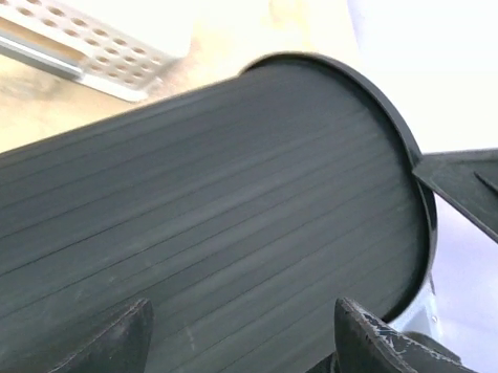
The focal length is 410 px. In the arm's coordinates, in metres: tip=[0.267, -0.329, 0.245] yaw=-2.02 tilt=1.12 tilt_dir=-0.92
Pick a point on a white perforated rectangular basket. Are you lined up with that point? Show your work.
White perforated rectangular basket: at (111, 43)
Spot straight below the gripper: (49, 291)
Error right in the image ≈ 0.015 m
Error up in the image ≈ 0.181 m
Image right, in the arm's axes = (cos(yaw), sin(yaw)) = (cos(-2.02), sin(-2.02)) = (-0.434, -0.901)
Image up, in the arm's axes = (-sin(yaw), cos(yaw)) = (0.901, -0.434)
Move = error right * image right + error up * image up = 0.015 * (-0.434, -0.901) + 0.181 * (0.901, -0.434) = (0.157, -0.092) m
Goal = tip + move = (0.267, -0.329) + (0.157, -0.092) = (0.424, -0.421) m
Distance to move = sqrt(0.157^2 + (-0.092)^2) = 0.182 m
Lined up (within 0.02 m)? 0.182 >= 0.02, so no
